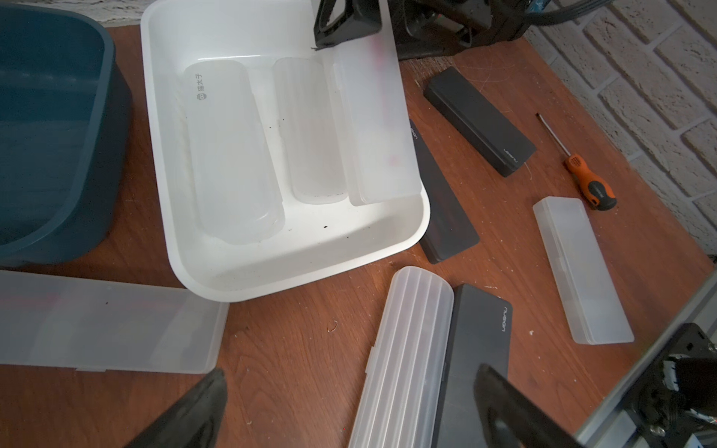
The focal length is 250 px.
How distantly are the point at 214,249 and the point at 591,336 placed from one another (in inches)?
18.29

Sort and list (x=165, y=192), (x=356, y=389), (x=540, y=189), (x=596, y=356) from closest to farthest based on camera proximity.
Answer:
(x=165, y=192), (x=356, y=389), (x=596, y=356), (x=540, y=189)

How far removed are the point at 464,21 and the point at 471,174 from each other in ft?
0.770

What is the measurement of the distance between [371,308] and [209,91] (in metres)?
0.305

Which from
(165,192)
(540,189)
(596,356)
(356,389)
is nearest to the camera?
(165,192)

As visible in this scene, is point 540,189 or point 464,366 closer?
point 464,366

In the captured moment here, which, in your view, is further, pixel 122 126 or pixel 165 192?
pixel 122 126

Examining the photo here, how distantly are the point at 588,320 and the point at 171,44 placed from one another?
0.614 m

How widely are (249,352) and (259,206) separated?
0.141 m

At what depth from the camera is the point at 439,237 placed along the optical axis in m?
0.322

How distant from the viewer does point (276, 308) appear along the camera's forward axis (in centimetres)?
27.3

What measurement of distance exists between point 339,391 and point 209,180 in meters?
0.246

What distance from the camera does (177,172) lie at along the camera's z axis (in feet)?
0.796

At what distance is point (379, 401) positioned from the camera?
247mm

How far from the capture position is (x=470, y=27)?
0.211 m

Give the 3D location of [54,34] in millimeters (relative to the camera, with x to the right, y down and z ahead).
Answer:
(-319, -187, 262)

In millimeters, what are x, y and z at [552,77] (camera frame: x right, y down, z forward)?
(416, -294, 558)

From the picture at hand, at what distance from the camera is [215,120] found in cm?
28.4

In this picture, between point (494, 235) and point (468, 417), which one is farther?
point (494, 235)

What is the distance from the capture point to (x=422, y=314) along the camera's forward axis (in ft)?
0.941

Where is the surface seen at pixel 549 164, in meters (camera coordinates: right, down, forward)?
(0.336, -0.098, 0.454)

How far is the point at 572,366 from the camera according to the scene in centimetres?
32.6

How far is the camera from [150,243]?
0.260 m
